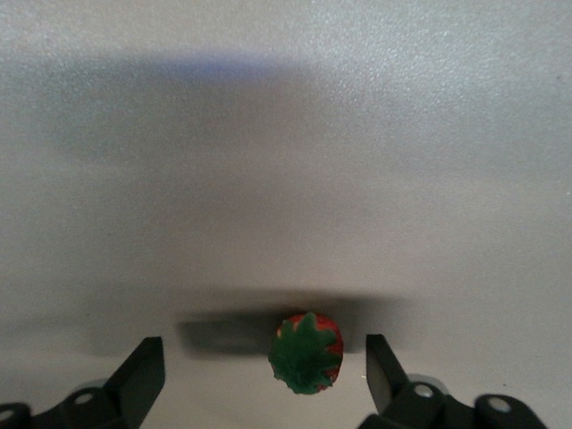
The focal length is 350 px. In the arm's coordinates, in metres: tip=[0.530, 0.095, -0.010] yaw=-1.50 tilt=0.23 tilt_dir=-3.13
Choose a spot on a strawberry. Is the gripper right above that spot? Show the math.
Strawberry: at (307, 350)
Where the gripper would land: (265, 341)
Gap right in the picture ≈ 0.018 m
Gap up in the picture ≈ 0.016 m, after correcting for the viewing angle (in raw pixels, the point is below the landing spot)
Picture right, in the arm's axes = (cos(yaw), sin(yaw)) = (cos(-1.50), sin(-1.50)) = (0.071, -0.997)
Picture up, in the arm's axes = (-sin(yaw), cos(yaw)) = (0.997, 0.071)
Move = gap right × picture right + gap up × picture up = 0.018 × (0.071, -0.997) + 0.016 × (0.997, 0.071) = (0.017, -0.017) m
Goal = tip + move = (0.530, 0.095) + (0.017, -0.017) = (0.547, 0.078) m
Length of the move = √(0.017² + (-0.017)²) = 0.024 m
Lined up (within 0.02 m)? 0.024 ≥ 0.02, so no
